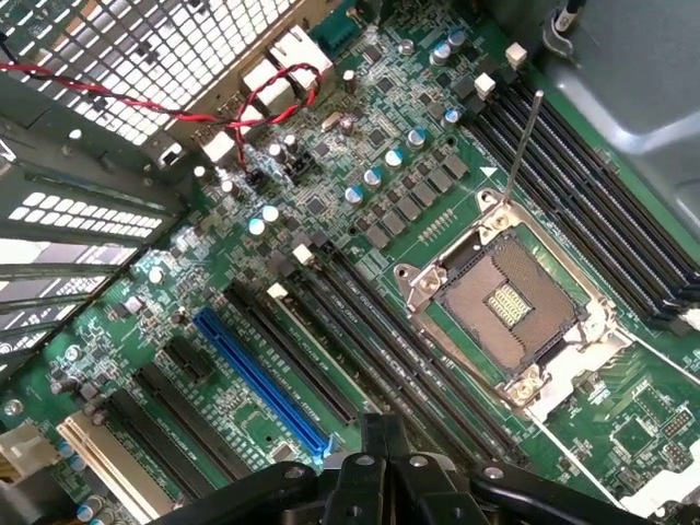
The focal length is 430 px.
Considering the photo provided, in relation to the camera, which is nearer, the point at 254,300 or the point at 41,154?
the point at 41,154

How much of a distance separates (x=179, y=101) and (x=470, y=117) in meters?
0.130

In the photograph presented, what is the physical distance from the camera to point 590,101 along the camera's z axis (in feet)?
0.684

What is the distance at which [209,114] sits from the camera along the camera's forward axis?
196mm

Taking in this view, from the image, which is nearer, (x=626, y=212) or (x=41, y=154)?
(x=41, y=154)

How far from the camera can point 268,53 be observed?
0.188 meters

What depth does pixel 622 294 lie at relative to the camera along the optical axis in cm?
20.9

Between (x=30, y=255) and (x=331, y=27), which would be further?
(x=331, y=27)

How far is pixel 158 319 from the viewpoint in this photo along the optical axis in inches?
8.62

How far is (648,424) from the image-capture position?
0.703 ft

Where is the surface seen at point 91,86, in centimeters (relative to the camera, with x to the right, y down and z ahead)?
(-8.0, -5.6, 13.2)

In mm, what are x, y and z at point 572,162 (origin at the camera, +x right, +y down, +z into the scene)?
(109, -51, 209)

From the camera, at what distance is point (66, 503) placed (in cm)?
21.7

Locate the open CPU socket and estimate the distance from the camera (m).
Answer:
[510, 300], 0.215 m

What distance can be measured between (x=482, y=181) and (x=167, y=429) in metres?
0.203

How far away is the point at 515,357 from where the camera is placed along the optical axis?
0.213m

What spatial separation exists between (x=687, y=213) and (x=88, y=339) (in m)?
0.305

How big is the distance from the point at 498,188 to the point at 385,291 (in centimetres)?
7.7
